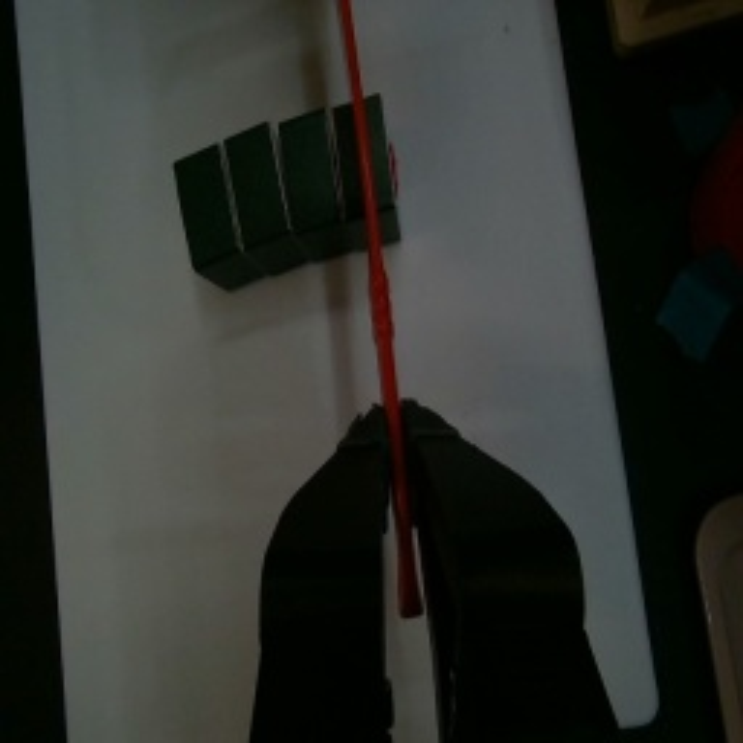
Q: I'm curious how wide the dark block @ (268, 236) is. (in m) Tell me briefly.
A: Looks like 0.020 m.
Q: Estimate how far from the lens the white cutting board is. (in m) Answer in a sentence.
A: I'd estimate 0.219 m.
